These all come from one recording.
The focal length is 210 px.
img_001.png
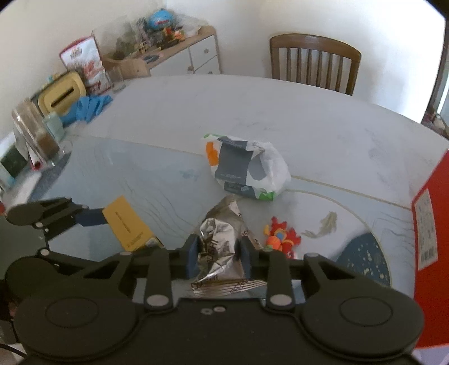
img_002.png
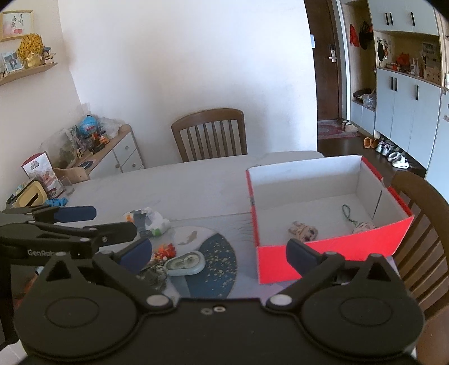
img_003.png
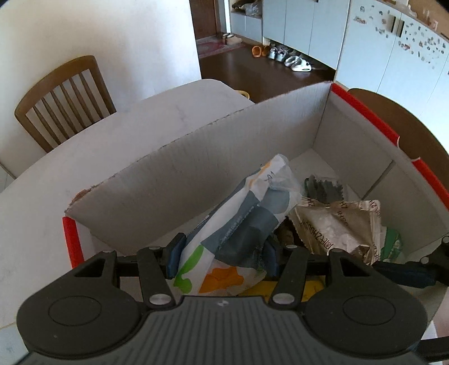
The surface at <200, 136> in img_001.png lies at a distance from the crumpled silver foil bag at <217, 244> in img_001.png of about 25 cm.
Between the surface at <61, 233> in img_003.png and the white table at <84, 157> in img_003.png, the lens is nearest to the surface at <61, 233> in img_003.png.
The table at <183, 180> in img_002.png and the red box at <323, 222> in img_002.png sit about 43 cm from each other.
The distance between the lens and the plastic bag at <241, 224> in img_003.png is 12 cm.
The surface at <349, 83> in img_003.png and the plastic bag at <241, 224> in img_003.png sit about 189 cm from each other.
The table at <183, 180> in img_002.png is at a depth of 65 cm.
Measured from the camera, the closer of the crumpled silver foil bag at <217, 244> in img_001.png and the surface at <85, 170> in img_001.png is the crumpled silver foil bag at <217, 244> in img_001.png.
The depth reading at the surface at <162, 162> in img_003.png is 15 cm.
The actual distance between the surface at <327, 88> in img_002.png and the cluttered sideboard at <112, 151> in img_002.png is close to 288 cm.
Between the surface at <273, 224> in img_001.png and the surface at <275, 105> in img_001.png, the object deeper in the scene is the surface at <275, 105> in img_001.png.
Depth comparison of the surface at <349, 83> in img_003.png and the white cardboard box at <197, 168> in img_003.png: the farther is the surface at <349, 83> in img_003.png.
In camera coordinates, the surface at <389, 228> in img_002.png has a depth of 24 cm.
